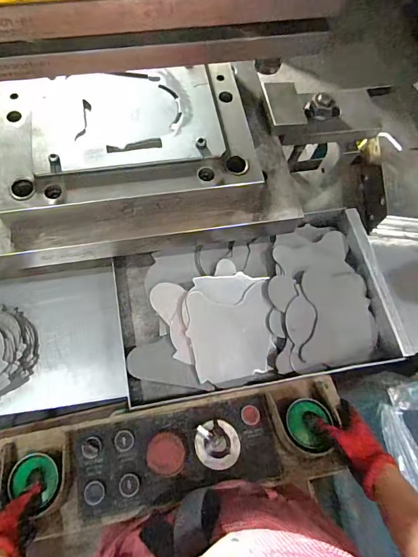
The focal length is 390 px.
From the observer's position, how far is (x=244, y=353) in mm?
567

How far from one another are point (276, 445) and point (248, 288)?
263mm

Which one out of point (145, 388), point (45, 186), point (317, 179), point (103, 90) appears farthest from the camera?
point (317, 179)

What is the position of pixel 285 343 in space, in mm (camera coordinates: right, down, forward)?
(105, 89, 567)

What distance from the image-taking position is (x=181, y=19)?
24.9 cm

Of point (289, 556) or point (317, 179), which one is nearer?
point (289, 556)

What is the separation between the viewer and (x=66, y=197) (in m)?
0.446

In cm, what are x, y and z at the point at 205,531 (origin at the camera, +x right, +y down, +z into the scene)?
(-0.5, 24.2, 39.8)

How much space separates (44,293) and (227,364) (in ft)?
1.009

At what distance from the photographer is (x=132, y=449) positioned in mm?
622

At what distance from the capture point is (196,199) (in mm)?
485

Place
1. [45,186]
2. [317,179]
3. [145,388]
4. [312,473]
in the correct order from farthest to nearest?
[317,179]
[312,473]
[145,388]
[45,186]

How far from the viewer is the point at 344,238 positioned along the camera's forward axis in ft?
2.160

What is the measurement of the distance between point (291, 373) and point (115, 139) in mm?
395

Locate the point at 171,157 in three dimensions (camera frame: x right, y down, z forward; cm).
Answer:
(-4.8, -15.1, 47.5)

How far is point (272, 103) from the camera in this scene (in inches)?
21.77

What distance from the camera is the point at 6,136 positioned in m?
0.460

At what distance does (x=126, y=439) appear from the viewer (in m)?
0.623

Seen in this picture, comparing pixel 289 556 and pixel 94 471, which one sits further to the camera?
pixel 94 471

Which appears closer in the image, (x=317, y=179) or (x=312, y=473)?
(x=312, y=473)

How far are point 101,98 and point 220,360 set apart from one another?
0.390 meters

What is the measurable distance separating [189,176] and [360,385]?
77.0 centimetres

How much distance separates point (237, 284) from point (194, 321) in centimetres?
8.0
